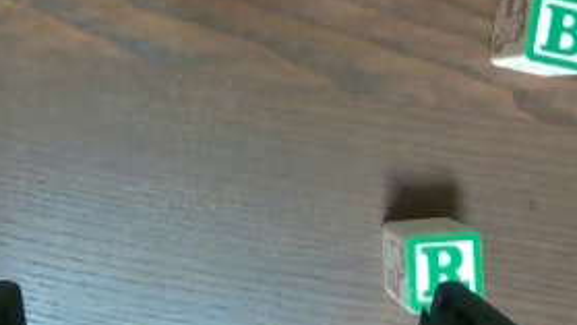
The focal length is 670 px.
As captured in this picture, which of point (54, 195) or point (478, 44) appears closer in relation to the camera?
point (54, 195)

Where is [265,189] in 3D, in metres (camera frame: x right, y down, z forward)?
(-0.010, 0.011, 0.286)

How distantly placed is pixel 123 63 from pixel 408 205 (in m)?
0.135

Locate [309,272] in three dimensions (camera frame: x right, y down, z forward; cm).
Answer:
(0.8, 4.5, 29.3)

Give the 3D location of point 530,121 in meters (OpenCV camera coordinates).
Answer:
(0.104, -0.019, 0.303)

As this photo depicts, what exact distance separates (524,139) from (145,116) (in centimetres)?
16.3

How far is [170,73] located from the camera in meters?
0.275

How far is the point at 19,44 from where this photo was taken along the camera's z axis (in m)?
0.263

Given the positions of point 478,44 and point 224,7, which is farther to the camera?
point 478,44

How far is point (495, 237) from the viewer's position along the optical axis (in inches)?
12.02

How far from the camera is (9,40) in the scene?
10.32 inches

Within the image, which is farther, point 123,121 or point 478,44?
point 478,44

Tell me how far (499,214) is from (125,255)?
161 mm

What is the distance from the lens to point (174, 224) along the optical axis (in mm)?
281

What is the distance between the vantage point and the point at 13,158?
0.267 meters

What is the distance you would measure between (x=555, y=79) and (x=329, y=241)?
0.121 meters

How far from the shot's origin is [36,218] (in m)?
0.271

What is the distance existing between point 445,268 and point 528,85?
91mm

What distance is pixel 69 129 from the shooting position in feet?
0.885

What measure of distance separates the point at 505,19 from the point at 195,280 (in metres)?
0.169

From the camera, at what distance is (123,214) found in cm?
27.7
